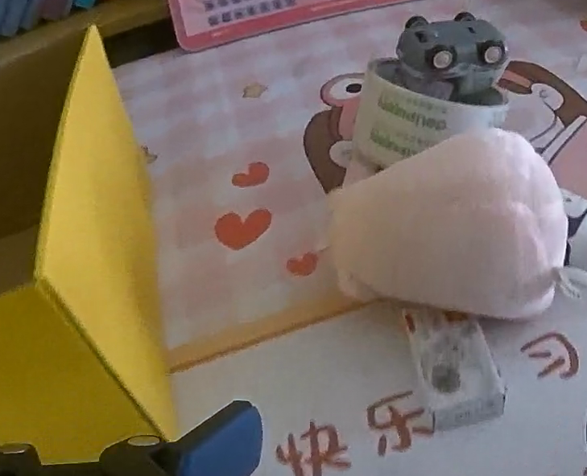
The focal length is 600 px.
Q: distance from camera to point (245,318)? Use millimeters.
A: 299 millimeters
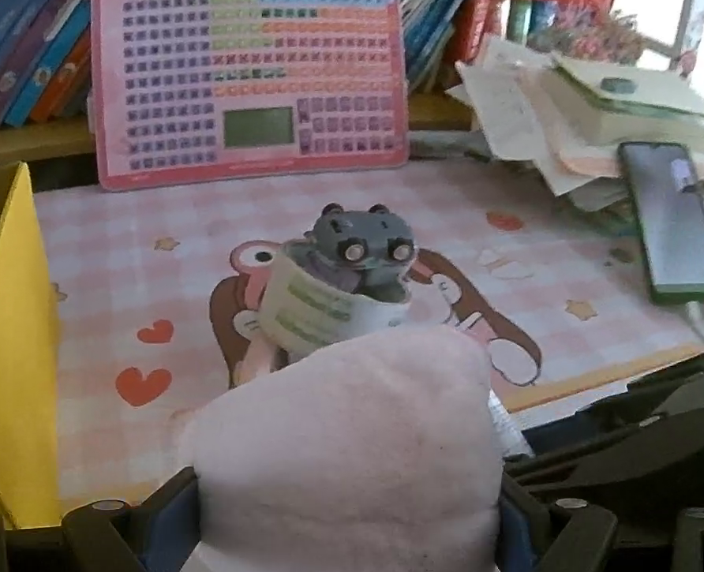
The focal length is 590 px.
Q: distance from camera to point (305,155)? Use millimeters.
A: 582 millimeters
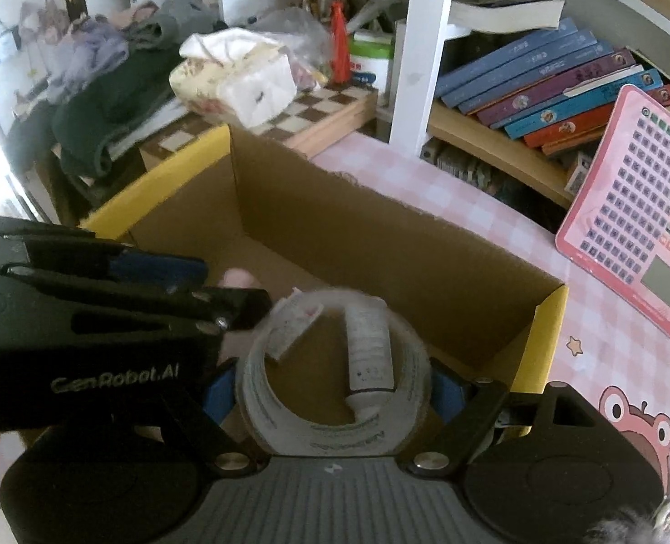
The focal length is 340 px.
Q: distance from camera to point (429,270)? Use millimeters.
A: 194 millimeters
